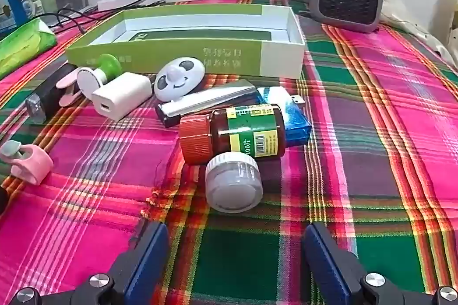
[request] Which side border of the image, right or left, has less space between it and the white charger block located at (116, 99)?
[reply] left
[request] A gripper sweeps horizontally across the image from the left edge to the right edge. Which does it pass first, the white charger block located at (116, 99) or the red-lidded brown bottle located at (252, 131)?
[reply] the white charger block
